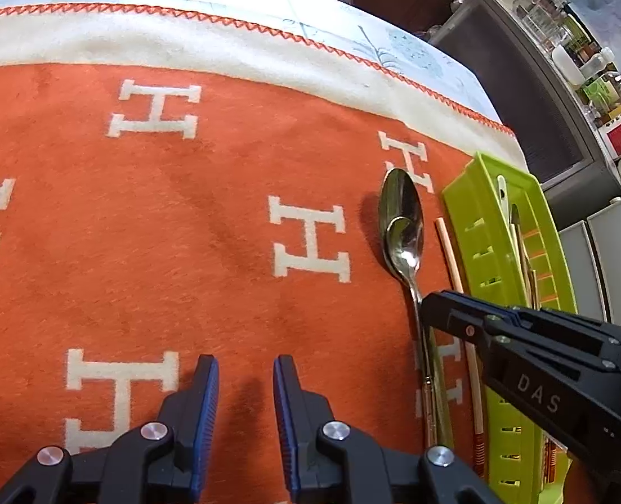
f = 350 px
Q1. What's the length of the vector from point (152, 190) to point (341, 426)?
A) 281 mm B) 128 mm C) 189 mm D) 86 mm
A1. B)

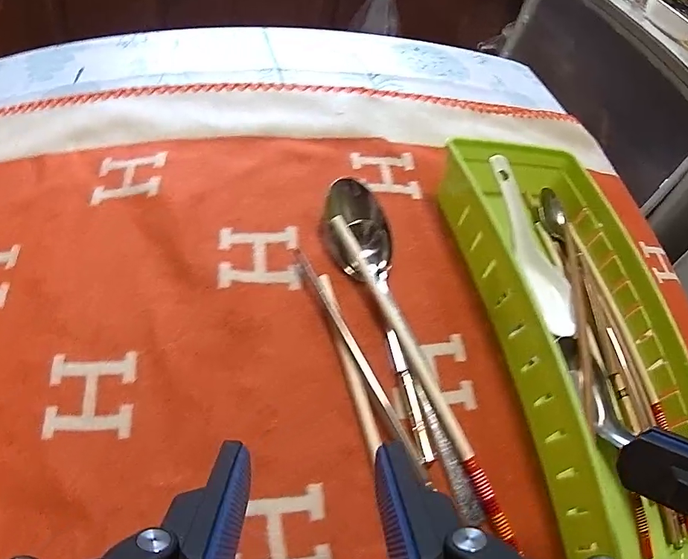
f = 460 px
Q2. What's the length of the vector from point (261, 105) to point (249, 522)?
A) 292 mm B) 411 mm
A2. A)

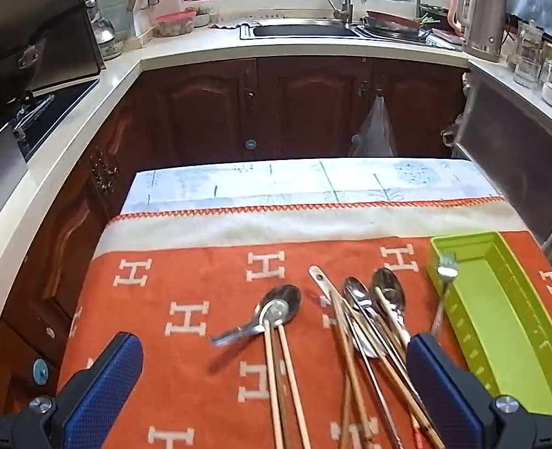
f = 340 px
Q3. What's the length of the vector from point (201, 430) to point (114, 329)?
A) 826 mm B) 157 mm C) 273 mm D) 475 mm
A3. B)

